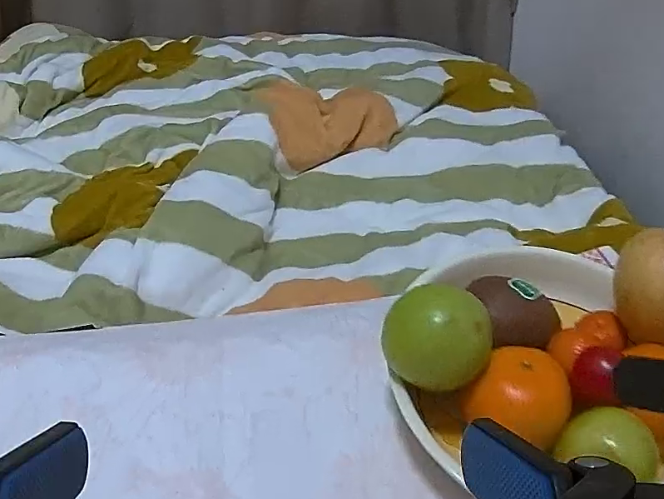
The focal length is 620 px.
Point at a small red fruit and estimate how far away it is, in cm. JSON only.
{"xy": [591, 374], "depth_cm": 27.4}
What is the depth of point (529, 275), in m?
0.376
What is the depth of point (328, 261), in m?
0.702
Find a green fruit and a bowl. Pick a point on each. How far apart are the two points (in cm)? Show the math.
Green fruit: at (438, 329), depth: about 27.6 cm
Bowl: at (577, 283), depth: about 37.0 cm
Offset across the image: about 12.3 cm
Depth offset = 37.0 - 27.6 = 9.4 cm
Total distance = sqrt(offset across the image^2 + depth offset^2) = sqrt(12.3^2 + 9.4^2) = 15.5 cm
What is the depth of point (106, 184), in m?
0.765
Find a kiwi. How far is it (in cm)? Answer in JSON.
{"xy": [517, 306], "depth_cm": 32.2}
